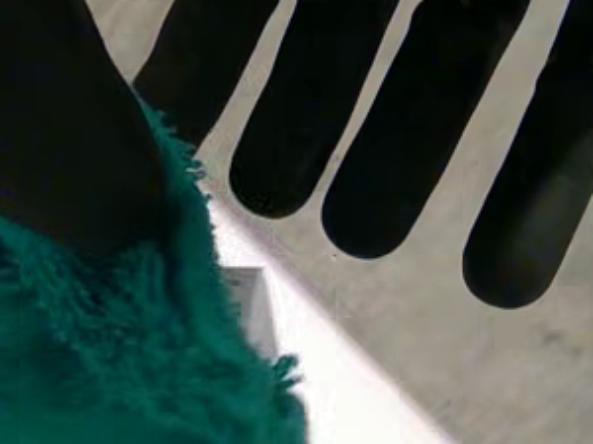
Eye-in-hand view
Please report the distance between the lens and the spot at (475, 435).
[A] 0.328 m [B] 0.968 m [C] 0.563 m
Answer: C
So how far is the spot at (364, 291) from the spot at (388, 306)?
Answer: 0.021 m
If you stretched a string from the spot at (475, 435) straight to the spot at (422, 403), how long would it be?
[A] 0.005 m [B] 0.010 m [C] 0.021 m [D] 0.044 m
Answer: D
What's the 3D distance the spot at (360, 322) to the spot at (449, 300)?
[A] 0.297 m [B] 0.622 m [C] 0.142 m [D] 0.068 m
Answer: D
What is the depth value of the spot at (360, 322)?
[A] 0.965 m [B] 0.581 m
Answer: B
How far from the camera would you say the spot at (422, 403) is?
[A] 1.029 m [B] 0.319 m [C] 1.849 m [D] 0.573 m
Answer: D
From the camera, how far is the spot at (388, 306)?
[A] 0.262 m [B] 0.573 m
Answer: B
